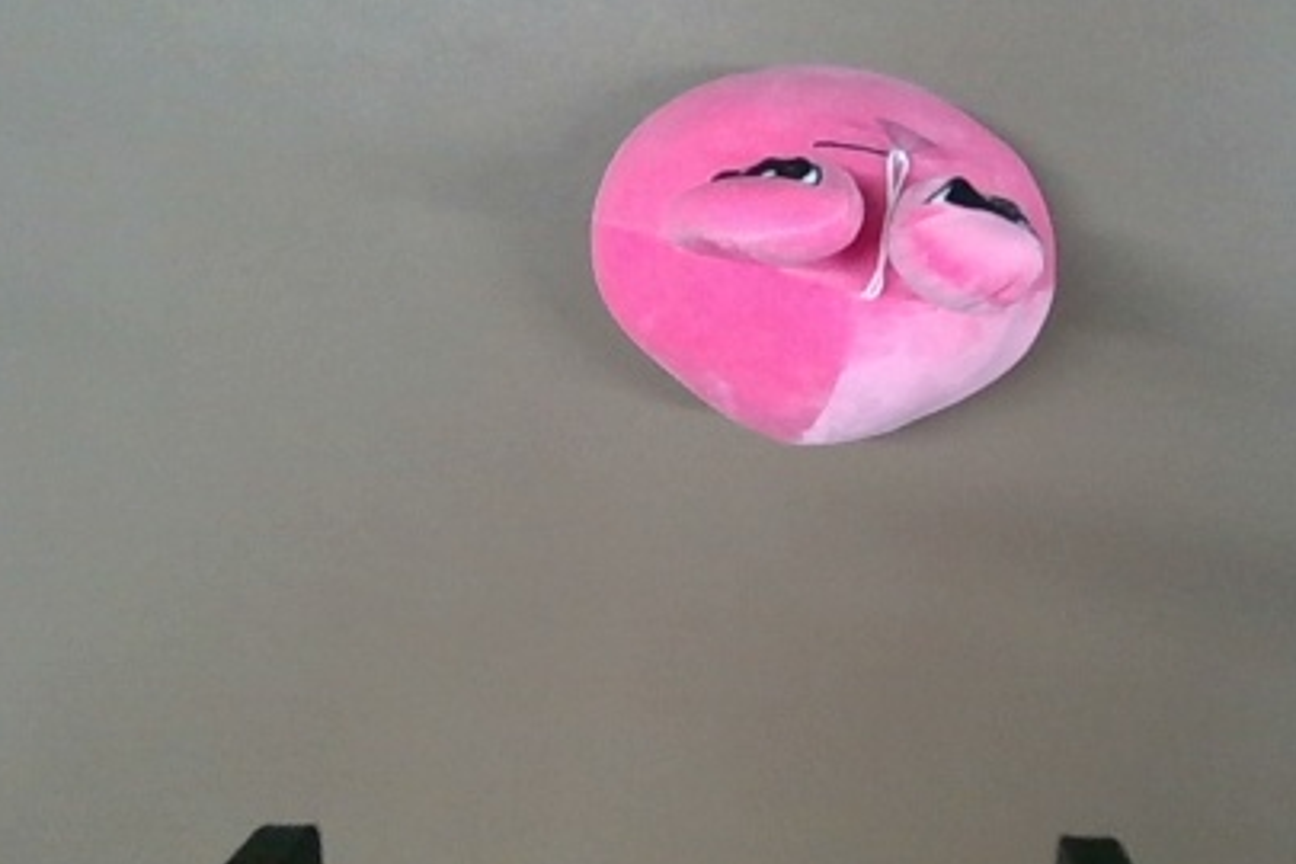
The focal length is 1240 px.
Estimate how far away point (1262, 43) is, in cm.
54.1
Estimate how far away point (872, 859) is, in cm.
65.0
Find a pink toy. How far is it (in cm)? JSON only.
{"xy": [827, 248], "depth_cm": 39.7}
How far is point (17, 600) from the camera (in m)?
0.649
